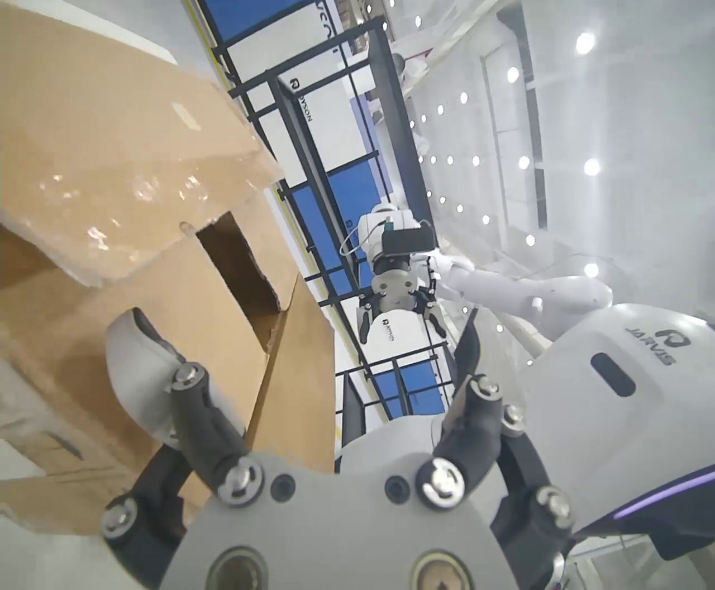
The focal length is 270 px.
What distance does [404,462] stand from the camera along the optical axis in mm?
61

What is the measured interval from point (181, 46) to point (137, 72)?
2.52 metres

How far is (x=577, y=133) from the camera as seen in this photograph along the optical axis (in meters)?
3.50

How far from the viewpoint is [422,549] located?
0.05m

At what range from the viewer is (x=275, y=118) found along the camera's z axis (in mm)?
2553

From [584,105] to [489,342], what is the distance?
17.066 ft

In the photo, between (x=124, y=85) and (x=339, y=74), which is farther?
(x=339, y=74)

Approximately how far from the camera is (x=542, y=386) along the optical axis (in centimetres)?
37.8

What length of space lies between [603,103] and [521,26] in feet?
5.14

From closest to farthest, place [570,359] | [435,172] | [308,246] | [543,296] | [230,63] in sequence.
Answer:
[570,359] → [543,296] → [230,63] → [308,246] → [435,172]

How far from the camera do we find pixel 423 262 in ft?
1.53

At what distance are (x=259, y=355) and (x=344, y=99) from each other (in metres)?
2.98

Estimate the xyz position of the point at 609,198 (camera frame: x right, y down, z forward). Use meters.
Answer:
(3.836, -1.445, 3.560)

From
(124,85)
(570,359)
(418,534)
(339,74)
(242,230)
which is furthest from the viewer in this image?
(339,74)

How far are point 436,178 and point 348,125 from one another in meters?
3.83

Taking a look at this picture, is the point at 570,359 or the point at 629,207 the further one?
the point at 629,207

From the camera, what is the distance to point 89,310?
0.10 m

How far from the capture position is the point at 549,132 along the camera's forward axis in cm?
382.8

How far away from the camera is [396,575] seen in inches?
1.69

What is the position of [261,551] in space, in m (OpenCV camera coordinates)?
(-0.014, 0.045, 0.045)

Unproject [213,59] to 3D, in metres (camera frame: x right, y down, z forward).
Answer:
(-1.132, -2.118, 2.218)

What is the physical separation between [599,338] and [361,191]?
279.9 cm

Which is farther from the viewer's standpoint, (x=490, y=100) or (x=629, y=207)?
(x=490, y=100)
